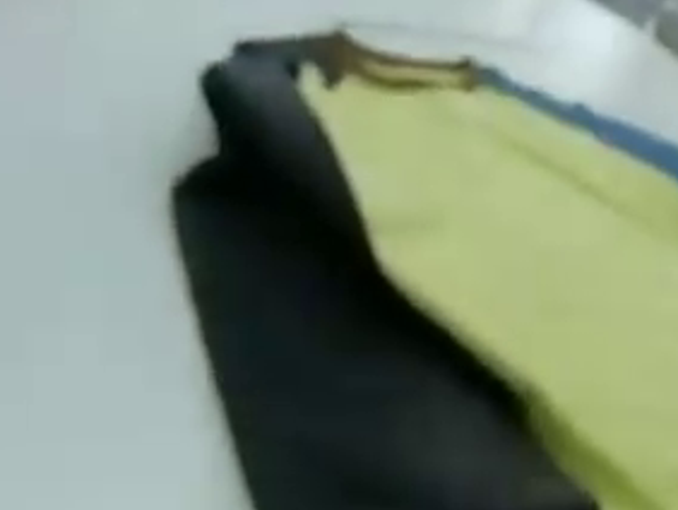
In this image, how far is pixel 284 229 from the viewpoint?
0.695 feet

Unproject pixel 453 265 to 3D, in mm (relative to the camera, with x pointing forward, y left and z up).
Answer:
(212, -48, -4)

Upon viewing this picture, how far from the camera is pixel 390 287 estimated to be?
0.181 m

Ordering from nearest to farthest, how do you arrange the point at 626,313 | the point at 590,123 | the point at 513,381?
the point at 513,381
the point at 626,313
the point at 590,123

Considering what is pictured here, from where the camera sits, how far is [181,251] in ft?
0.695

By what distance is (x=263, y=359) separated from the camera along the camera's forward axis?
0.165 metres

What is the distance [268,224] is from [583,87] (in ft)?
1.345

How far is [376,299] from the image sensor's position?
0.602 ft

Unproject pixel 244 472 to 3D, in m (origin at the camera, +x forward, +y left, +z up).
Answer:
(0.132, 0.029, -0.057)

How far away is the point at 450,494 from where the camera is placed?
121 millimetres

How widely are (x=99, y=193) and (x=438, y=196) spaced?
6.93 inches

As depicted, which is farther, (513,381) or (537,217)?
(537,217)

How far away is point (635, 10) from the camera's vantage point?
1.939 metres

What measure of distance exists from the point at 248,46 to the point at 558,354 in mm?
262

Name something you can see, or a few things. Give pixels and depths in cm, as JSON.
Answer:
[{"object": "yellow-and-dark-grey shirt", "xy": [513, 342], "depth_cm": 16.7}]

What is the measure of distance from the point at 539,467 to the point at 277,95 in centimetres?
19.3

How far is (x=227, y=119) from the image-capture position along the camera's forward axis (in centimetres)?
23.8

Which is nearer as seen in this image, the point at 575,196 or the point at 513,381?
the point at 513,381
